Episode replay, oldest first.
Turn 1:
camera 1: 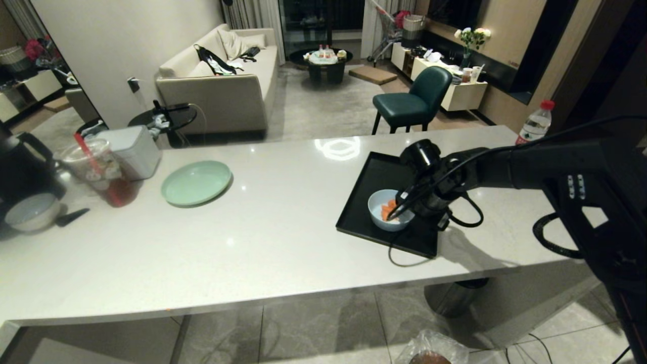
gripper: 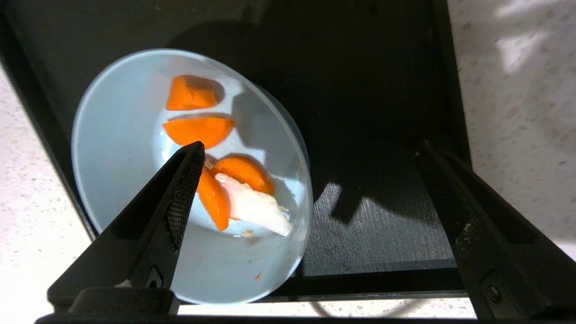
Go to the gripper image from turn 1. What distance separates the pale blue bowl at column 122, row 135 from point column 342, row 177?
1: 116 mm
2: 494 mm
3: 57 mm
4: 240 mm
1
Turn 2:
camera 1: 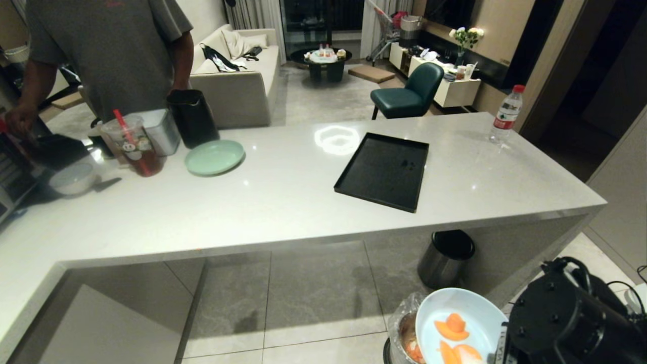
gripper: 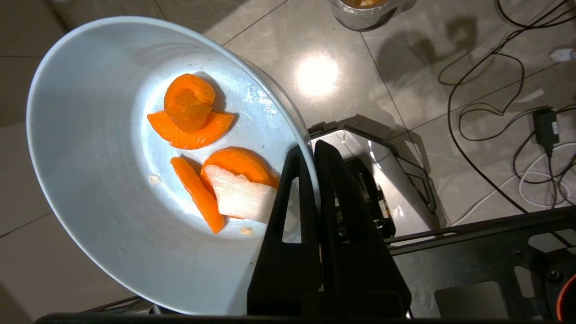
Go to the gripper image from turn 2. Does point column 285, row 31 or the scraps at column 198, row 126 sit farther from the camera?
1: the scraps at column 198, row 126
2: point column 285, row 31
2
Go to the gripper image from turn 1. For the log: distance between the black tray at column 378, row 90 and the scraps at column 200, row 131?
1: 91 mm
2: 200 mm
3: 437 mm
1
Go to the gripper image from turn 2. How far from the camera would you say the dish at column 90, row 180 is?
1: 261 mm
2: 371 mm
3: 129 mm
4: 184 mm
3
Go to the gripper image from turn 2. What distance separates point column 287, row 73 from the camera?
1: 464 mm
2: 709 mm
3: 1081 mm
3
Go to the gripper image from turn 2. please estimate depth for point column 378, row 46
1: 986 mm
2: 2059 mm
1
